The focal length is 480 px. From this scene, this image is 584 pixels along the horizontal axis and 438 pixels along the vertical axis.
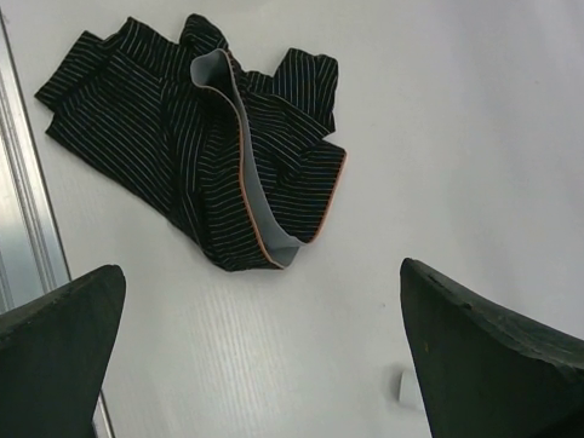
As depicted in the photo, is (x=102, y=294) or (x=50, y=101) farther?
(x=50, y=101)

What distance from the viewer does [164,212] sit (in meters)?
0.368

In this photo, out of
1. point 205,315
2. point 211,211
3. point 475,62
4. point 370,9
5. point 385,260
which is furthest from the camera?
point 475,62

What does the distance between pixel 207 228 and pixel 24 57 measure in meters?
0.192

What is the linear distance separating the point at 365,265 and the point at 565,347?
34.3 centimetres

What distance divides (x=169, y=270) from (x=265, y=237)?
0.082 m

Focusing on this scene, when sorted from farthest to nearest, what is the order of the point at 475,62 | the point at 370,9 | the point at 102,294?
the point at 475,62, the point at 370,9, the point at 102,294

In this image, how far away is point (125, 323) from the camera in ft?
1.159

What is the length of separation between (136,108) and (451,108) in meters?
0.303

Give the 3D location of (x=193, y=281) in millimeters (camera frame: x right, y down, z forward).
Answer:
(-77, 49, 374)

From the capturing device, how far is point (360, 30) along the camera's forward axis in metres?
0.457

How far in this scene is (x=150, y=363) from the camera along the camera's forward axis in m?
0.355

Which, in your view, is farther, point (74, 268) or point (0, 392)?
point (74, 268)

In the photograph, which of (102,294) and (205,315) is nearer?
(102,294)

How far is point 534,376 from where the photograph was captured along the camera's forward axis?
7.3 centimetres

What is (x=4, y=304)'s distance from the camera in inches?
12.93

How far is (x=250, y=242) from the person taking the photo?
1.130 feet

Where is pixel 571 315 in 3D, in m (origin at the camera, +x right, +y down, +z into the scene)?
(0.284, 0.098, 0.494)

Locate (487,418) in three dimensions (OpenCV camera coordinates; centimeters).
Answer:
(3.6, 3.7, 9.0)

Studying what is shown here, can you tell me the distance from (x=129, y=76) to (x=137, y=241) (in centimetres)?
12.5

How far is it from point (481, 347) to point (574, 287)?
1.589 feet

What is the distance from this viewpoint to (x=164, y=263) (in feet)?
1.208

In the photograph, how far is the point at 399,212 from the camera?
443 millimetres
